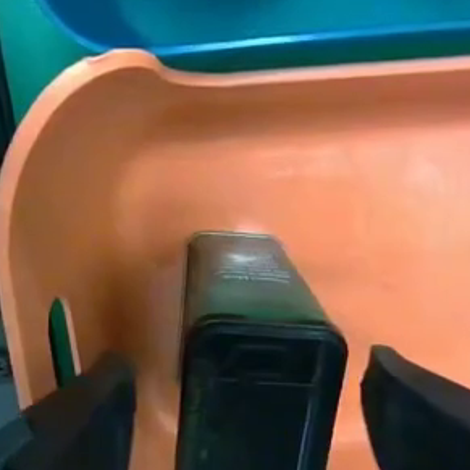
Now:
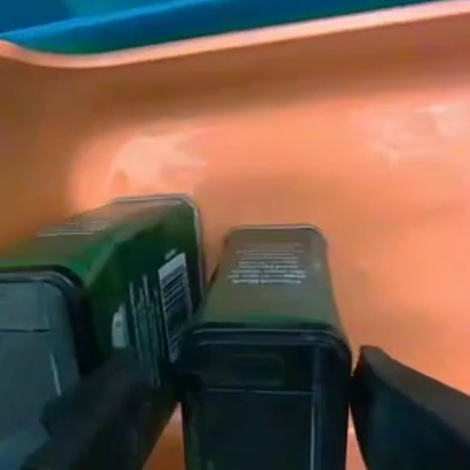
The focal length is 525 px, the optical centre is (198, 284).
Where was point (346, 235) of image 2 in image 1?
[371, 257]
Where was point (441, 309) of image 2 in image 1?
[451, 324]
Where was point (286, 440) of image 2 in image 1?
moved
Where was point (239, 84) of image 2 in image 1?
[289, 114]
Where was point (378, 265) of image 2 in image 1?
[398, 285]
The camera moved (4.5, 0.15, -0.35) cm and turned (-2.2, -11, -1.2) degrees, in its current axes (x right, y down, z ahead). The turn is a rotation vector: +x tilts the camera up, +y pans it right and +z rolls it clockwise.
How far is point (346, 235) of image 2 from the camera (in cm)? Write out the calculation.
In image 1: (371, 257)
Lens distortion: small
Without the rotation = (371, 257) rotated by (2.2, 11, 1.2) degrees = (493, 238)
Shift in x = 493 - 346 = 147 px
Pixels from centre = 493 - 198 = 295 px
Depth = (focal length * move right - pixels from centre * move ahead) / shift = (525 * 4.5 - 295 * (-0.35)) / 147 = (2362.5 - (-103.25)) / 147 = 2465.75 / 147 = 16.8 cm
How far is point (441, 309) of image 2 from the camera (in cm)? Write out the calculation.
In image 1: (451, 324)
Lens distortion: small
Without the rotation = (451, 324) rotated by (2.2, 11, 1.2) degrees = (588, 314)
Shift in x = 588 - 441 = 147 px
Pixels from centre = 588 - 198 = 390 px
Depth = (focal length * move right - pixels from centre * move ahead) / shift = (525 * 4.5 - 390 * (-0.35)) / 147 = (2362.5 - (-136.5)) / 147 = 2499 / 147 = 17.0 cm
